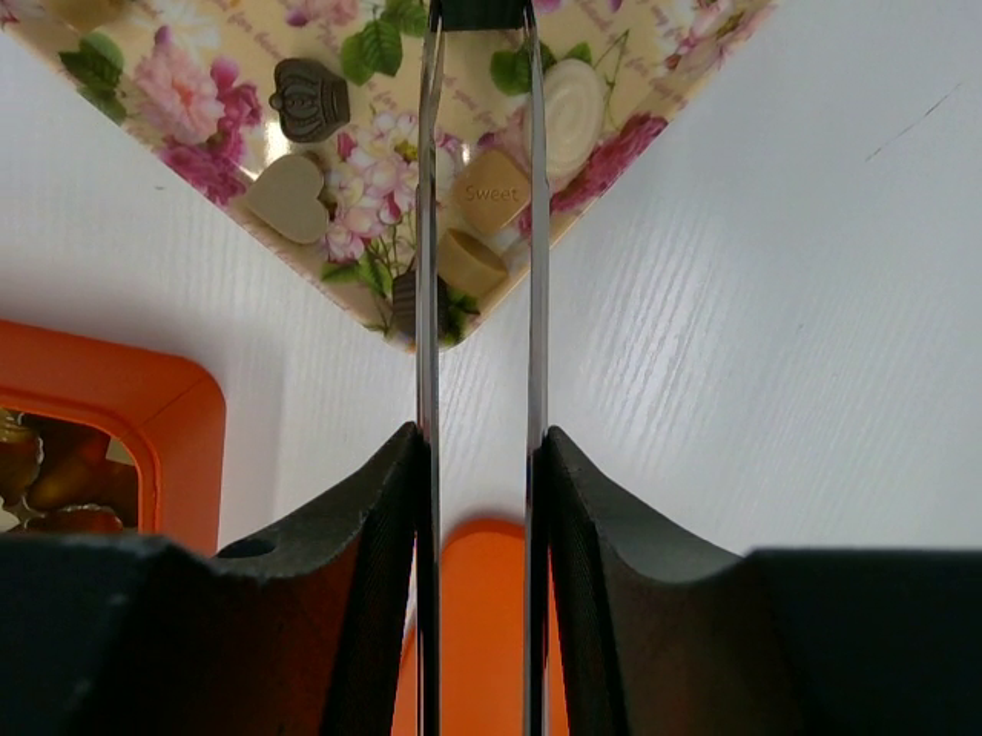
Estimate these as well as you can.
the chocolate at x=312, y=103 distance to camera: 19.3 cm
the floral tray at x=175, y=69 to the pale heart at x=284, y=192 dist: 5.6 cm
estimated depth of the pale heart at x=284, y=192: 20.7 cm
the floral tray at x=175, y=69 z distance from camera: 20.5 cm
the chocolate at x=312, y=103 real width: 2.6 cm
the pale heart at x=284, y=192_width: 2.7 cm
